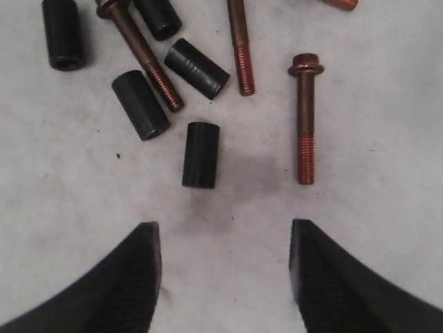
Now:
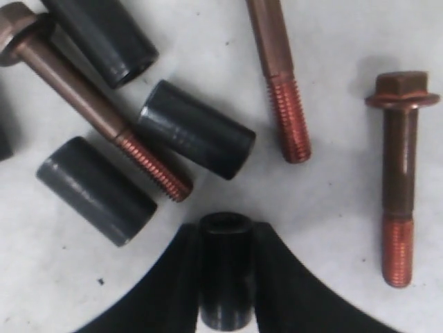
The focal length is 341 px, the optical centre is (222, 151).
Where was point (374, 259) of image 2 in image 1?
[292, 170]
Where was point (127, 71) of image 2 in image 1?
[165, 25]
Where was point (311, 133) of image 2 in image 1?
[258, 87]
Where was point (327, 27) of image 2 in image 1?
[270, 33]
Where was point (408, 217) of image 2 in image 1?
[310, 135]
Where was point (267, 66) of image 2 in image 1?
[237, 41]
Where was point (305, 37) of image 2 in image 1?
[258, 36]
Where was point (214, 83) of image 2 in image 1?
[207, 50]
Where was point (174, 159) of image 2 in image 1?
[178, 87]
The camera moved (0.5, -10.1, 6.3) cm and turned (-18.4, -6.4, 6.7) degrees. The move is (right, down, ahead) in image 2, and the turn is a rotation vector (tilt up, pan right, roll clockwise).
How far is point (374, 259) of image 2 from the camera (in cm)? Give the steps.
Match in image 1: (292, 170)
Lens distortion: small
Without the rotation = (292, 170) rotated by (18.4, 6.4, -6.7) degrees = (332, 46)
Disparity in y = 46 − 259 = -213 px
Pixels from centre = 46 − 151 = -105 px
Depth = (focal length × move down − pixels from centre × move ahead) / disparity = (341 × (-10.1) − (-105) × 6.3) / (-213) = (-3444.1 − (-661.5)) / (-213) = -2782.6 / (-213) = 13.1 cm
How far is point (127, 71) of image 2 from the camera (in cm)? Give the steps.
Match in image 1: (165, 25)
Lens distortion: small
Without the rotation = (165, 25) rotated by (18.4, 6.4, -6.7) degrees = (173, -111)
Disparity in y = -111 − 71 = -182 px
Pixels from centre = -111 − 151 = -262 px
Depth = (focal length × move down − pixels from centre × move ahead) / disparity = (341 × (-10.1) − (-262) × 6.3) / (-182) = (-3444.1 − (-1650.6)) / (-182) = -1793.5 / (-182) = 9.9 cm
